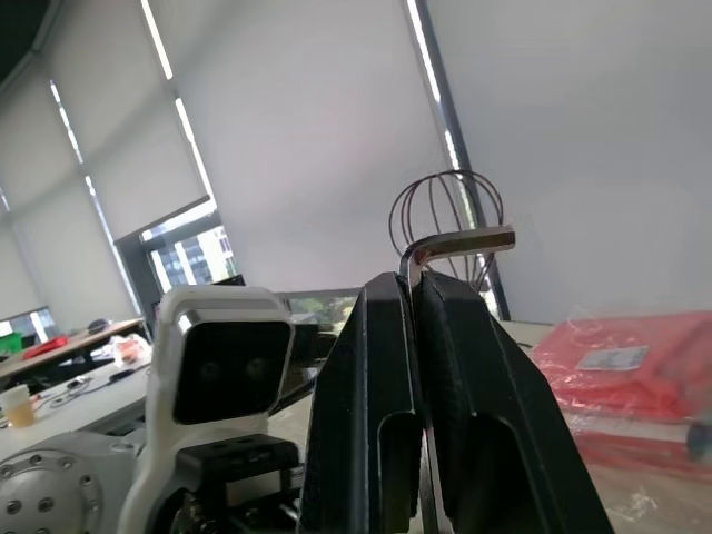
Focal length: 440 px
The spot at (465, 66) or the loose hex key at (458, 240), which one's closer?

The loose hex key at (458, 240)

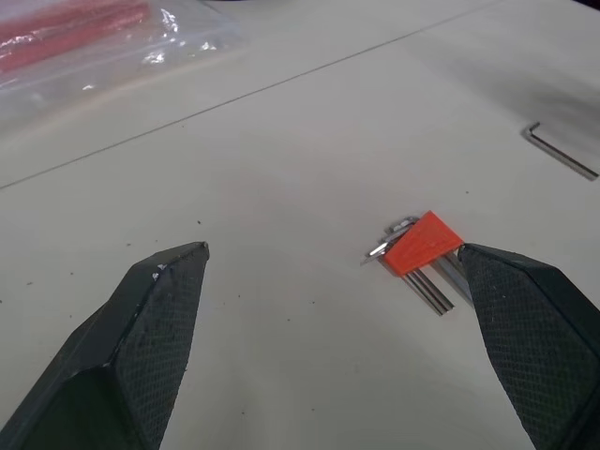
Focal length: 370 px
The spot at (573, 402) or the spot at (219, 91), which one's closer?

The spot at (573, 402)

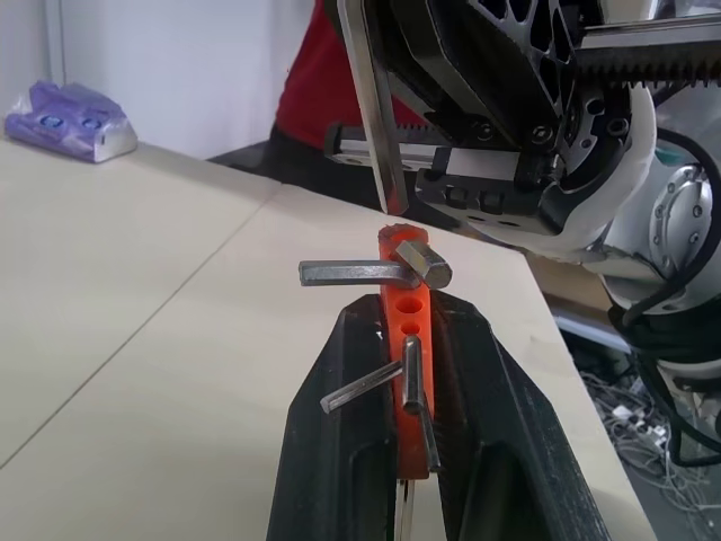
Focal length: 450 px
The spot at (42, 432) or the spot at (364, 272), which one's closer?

The spot at (364, 272)

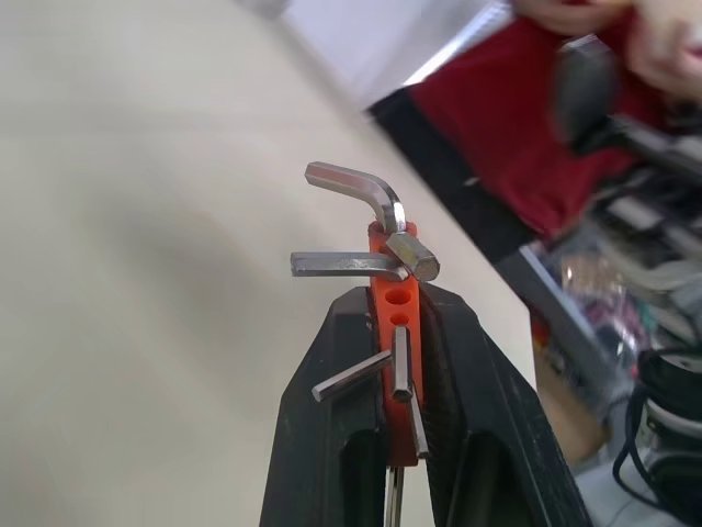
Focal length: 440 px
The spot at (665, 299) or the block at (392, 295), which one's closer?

The block at (392, 295)

